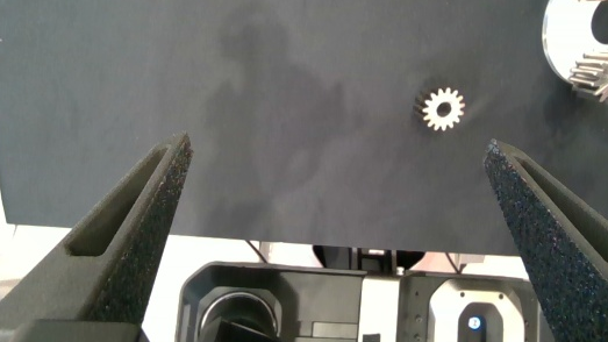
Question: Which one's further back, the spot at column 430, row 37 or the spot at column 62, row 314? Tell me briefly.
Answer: It's the spot at column 430, row 37.

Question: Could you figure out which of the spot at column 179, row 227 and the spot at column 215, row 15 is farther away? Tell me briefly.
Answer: The spot at column 179, row 227 lies farther out.

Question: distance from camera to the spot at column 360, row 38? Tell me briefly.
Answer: It's 13.9 in away.

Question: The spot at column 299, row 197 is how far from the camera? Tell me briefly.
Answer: 16.2 in from the camera.

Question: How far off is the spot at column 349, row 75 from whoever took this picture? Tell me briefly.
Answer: It's roughly 14.4 in from the lens.

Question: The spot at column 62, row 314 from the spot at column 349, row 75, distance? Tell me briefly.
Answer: Looks like 13.1 in.

